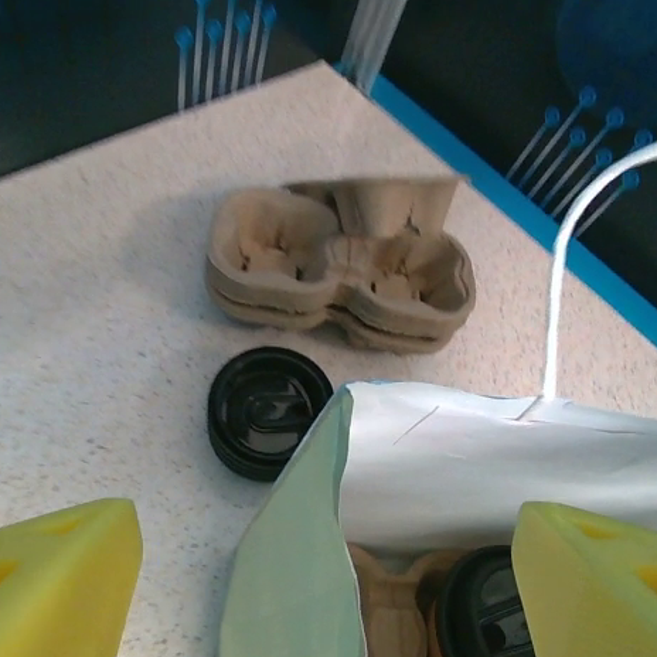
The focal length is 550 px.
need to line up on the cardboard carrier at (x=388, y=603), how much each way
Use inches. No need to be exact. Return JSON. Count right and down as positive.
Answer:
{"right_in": 2, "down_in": 10}
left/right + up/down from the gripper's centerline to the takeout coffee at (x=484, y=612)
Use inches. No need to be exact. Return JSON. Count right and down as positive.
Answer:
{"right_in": 3, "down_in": 8}
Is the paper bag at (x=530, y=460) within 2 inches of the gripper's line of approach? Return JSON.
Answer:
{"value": false}
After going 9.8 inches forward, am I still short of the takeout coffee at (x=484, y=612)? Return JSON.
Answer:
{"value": false}
